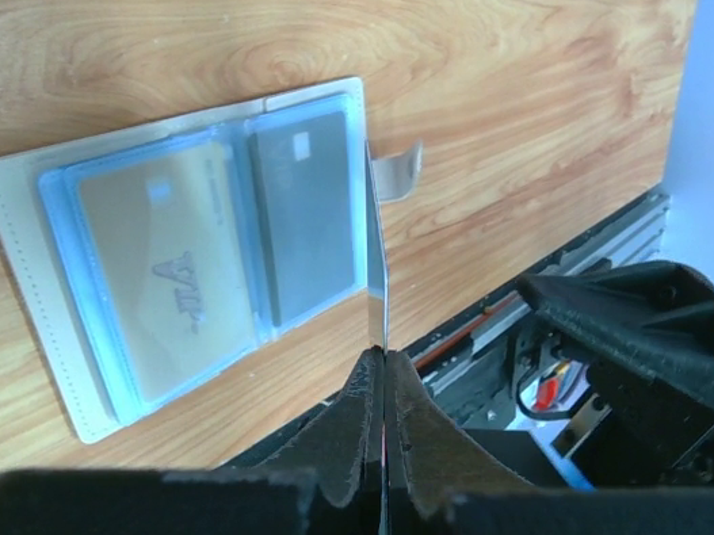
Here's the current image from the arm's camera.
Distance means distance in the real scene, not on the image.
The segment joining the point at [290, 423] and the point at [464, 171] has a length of 179mm.
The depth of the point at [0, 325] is 185mm.
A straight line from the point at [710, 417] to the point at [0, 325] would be 235mm long.
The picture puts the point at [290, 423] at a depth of 300mm.
